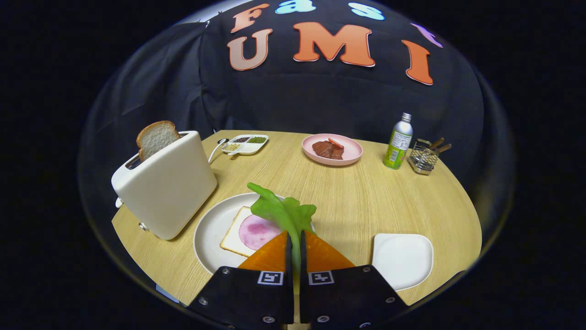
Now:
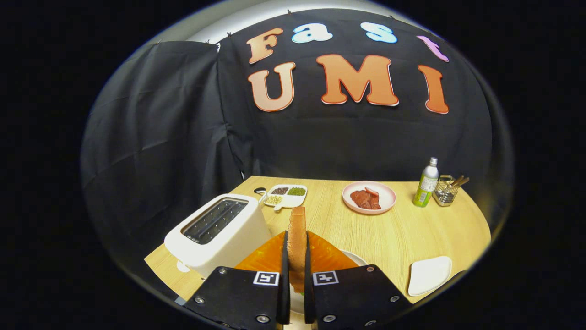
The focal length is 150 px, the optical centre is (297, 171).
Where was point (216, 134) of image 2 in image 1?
[191, 94]
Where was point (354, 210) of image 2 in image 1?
[312, 159]
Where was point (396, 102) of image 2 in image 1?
[372, 64]
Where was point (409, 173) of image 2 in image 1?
[383, 134]
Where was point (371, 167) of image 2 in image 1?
[341, 125]
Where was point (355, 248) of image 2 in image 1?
[305, 199]
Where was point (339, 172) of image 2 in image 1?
[308, 129]
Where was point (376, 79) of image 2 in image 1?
[352, 43]
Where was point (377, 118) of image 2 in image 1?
[350, 77]
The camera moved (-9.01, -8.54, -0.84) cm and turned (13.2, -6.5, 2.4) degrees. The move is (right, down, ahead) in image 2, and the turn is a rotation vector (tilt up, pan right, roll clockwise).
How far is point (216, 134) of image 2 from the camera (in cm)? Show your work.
In image 1: (191, 94)
Lens distortion: too large to triangulate
Depth ~ 87.1 cm
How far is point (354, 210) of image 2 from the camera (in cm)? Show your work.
In image 1: (312, 159)
Lens distortion: too large to triangulate
Depth ~ 46.1 cm
